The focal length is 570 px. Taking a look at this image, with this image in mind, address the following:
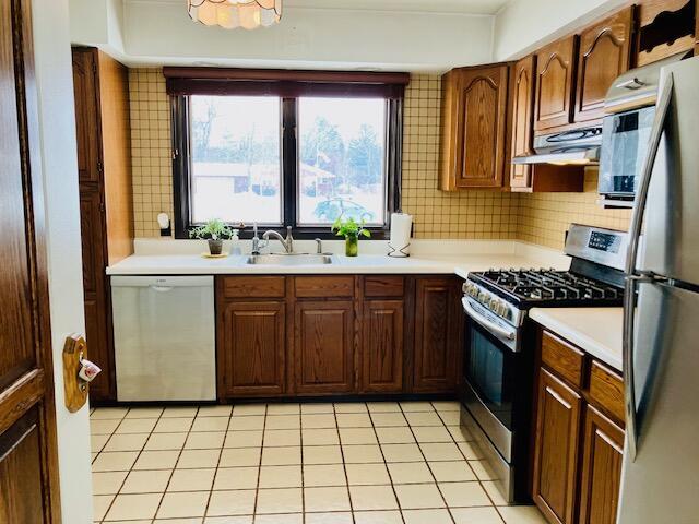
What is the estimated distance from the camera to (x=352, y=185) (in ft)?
13.5

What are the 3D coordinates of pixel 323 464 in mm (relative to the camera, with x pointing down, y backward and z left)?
(1032, -2895, 131)

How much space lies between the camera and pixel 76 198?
127 centimetres

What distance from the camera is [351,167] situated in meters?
4.09

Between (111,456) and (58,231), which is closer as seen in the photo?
(58,231)

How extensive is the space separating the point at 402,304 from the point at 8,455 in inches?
110

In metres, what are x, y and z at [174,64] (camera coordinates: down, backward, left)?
(-1.28, -3.70, 1.14)

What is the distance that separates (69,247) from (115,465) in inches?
79.6

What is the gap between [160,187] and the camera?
3922 mm

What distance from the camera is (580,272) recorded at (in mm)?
3037

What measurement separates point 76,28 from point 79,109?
1.43 feet

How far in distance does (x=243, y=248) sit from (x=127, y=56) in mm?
1409

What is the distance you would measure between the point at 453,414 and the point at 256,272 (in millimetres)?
1505

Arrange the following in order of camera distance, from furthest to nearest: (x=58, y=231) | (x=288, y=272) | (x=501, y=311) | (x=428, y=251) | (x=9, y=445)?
(x=428, y=251) → (x=288, y=272) → (x=501, y=311) → (x=58, y=231) → (x=9, y=445)

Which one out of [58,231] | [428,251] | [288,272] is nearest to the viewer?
[58,231]

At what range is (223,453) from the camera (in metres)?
2.99

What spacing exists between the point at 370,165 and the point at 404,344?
133cm

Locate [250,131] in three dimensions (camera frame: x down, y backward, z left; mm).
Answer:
(-913, -3975, 691)

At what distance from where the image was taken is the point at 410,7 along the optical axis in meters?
3.48

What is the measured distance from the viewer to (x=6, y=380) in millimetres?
924

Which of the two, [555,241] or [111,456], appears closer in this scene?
[111,456]

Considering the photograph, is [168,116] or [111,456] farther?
[168,116]

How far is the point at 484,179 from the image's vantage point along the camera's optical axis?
3.66 metres
